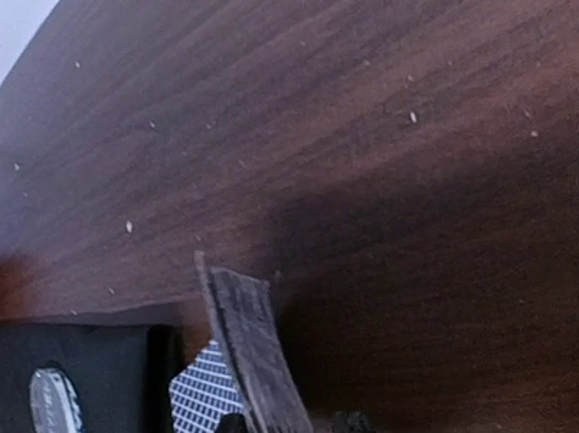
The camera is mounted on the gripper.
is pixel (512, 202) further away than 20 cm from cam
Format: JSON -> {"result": false}
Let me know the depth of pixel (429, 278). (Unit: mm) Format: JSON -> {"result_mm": 130}
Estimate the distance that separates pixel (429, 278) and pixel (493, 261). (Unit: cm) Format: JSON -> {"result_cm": 1.9}
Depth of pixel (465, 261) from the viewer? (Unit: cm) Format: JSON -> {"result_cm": 12.3}
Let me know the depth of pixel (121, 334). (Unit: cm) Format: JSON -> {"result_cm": 20.7}
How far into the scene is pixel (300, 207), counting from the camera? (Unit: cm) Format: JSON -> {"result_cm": 16.5}
